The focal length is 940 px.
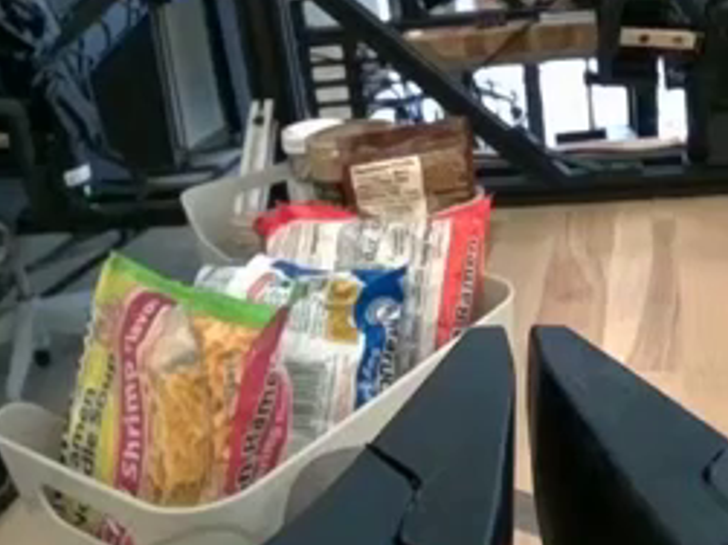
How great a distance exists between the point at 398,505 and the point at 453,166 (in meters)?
0.498

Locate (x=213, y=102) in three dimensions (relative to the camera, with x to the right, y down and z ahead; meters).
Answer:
(-0.745, -0.854, 4.792)

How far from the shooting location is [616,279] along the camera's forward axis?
0.604m

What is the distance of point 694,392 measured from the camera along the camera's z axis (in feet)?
1.512

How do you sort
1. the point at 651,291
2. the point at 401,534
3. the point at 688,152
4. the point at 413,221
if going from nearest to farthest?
the point at 401,534 → the point at 413,221 → the point at 651,291 → the point at 688,152

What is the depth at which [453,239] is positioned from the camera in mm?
435

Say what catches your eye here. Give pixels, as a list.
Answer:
- packets [297,346]

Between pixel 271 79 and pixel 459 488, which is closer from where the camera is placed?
pixel 459 488

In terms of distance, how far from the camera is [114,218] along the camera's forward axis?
88.6cm

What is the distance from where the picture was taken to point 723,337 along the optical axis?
50.6 centimetres

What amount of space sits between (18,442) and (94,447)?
4.2 cm

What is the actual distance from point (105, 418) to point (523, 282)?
0.327 m

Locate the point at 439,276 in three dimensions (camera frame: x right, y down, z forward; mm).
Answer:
(35, 2, 431)

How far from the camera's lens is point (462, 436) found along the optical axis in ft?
0.257

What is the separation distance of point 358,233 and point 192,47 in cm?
438.0

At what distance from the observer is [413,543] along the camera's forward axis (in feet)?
0.205

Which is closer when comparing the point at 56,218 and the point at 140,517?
the point at 140,517

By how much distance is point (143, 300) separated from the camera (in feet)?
1.227
